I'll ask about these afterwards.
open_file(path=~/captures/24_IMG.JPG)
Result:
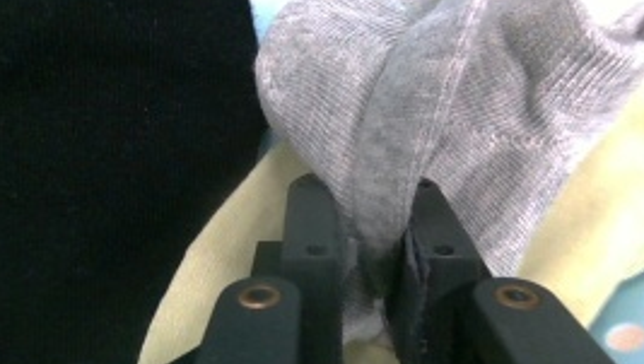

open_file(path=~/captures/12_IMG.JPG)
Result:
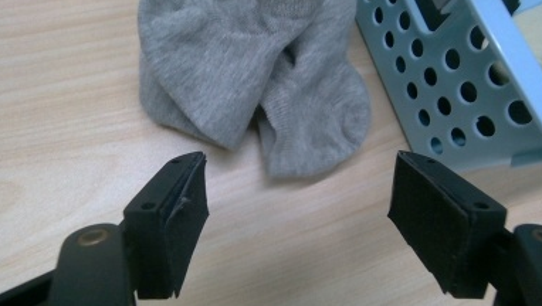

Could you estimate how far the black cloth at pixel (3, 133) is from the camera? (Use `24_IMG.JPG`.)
roughly 92 mm
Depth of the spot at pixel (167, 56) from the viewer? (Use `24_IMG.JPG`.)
roughly 99 mm
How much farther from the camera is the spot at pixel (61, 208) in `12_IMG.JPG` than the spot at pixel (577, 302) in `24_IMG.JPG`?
22 mm
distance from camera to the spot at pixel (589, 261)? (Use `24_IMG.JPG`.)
roughly 121 mm
